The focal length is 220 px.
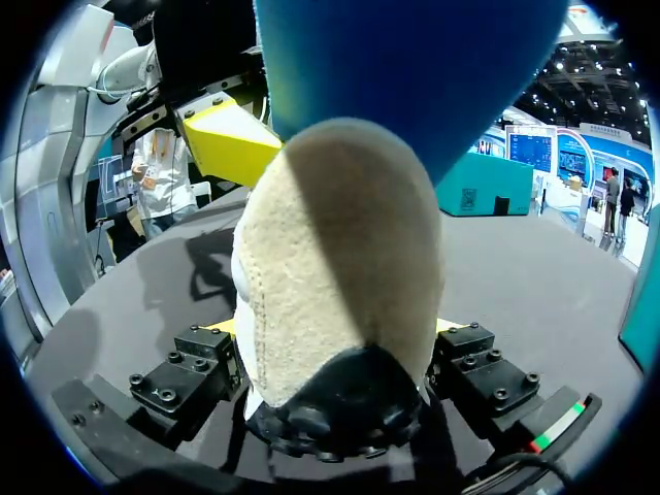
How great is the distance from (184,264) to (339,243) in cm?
27.8

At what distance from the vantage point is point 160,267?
22.7 centimetres

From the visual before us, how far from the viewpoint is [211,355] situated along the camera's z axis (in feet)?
0.198

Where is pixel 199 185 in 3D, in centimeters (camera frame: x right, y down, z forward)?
(-136.8, -52.9, 187.2)

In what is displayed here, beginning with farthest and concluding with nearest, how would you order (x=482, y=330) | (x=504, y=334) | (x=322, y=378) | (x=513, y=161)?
1. (x=513, y=161)
2. (x=504, y=334)
3. (x=482, y=330)
4. (x=322, y=378)

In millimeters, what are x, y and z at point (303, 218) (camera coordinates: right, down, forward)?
(-7, -4, 48)

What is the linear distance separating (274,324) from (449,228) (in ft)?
1.202

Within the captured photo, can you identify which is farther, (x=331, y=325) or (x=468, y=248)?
(x=468, y=248)

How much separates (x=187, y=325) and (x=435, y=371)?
7.00 inches

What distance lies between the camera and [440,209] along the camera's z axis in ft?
1.504

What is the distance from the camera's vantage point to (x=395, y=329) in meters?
0.051

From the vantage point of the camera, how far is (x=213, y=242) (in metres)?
0.306

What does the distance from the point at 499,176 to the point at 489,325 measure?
16.17 inches

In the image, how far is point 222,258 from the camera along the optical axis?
25.8 cm

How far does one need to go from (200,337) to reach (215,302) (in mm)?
124

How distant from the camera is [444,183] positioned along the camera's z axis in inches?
16.80

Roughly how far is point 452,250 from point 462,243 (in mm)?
34

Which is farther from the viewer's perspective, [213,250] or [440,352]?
[213,250]

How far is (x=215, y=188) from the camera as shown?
7.565ft

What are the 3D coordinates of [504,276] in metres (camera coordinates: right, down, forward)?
(0.194, 0.045, 0.191)

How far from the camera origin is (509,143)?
5.279 meters

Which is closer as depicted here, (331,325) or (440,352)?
(331,325)

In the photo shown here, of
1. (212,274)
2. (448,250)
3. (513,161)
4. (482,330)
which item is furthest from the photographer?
(513,161)
